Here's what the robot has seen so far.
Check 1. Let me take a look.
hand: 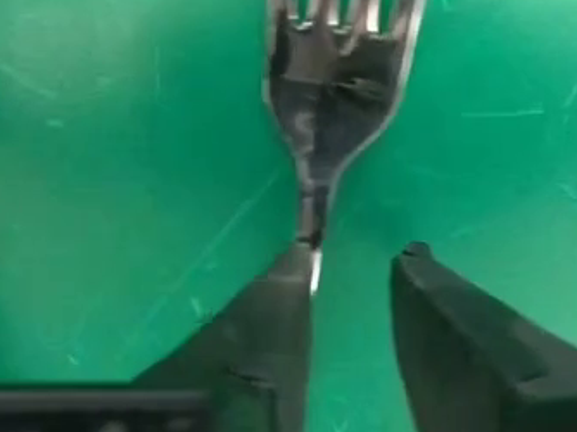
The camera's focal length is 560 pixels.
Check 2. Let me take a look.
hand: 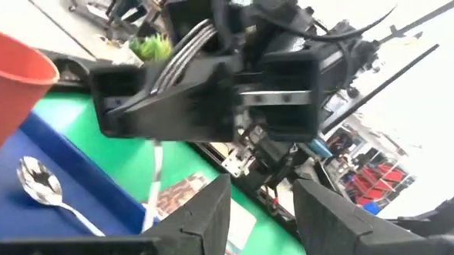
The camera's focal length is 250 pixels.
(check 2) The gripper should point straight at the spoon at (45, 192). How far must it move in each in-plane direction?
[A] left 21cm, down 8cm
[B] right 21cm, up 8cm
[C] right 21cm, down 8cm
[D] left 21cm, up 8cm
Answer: [A]
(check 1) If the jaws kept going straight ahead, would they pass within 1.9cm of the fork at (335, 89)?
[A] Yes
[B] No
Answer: [B]
